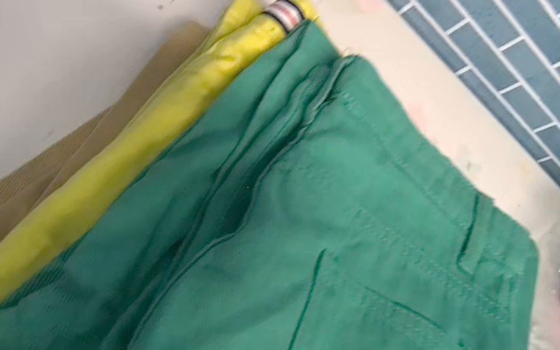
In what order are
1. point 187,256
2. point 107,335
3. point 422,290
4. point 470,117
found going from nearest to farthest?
1. point 107,335
2. point 187,256
3. point 422,290
4. point 470,117

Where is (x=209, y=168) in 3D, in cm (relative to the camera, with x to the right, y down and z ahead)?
(-3.4, -0.4, 23.6)

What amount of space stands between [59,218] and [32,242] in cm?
1.3

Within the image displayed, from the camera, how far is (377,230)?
0.26 metres

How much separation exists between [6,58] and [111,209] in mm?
125

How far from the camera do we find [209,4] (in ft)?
1.20

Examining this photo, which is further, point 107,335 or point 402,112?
point 402,112

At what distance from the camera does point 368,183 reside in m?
0.26

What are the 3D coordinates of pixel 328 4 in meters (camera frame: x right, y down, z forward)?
(0.053, -0.169, 0.455)

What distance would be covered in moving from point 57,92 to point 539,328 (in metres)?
0.53

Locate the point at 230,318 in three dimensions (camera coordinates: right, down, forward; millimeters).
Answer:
(-18, 53, 192)

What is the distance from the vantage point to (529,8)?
0.49 metres

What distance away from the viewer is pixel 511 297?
0.29 meters

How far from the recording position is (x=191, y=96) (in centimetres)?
24.6

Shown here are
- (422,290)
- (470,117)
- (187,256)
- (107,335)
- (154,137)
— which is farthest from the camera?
(470,117)

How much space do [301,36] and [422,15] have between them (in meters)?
0.34

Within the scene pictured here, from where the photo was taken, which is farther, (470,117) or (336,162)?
(470,117)

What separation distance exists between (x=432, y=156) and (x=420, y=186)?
25 millimetres

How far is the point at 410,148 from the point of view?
28.3 centimetres

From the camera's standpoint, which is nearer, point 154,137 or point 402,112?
point 154,137

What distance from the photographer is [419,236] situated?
27.2 cm

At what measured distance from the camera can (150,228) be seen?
0.22 meters

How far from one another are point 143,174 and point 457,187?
20.2cm
